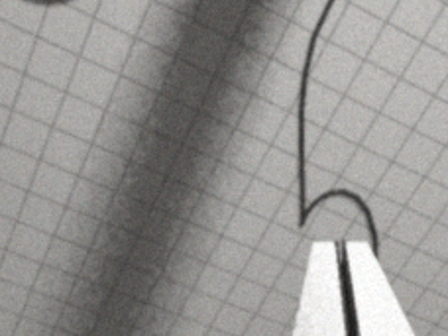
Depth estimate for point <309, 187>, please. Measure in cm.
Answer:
40.1 centimeters, roughly.
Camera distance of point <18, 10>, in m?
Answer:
0.363 meters or so.
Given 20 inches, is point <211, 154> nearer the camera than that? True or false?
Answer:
true
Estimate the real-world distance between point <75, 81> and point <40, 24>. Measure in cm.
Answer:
Just about 4.8 centimeters.
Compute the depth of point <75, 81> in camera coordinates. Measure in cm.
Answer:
Roughly 38.3 centimeters.
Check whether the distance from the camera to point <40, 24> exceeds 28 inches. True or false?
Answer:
false
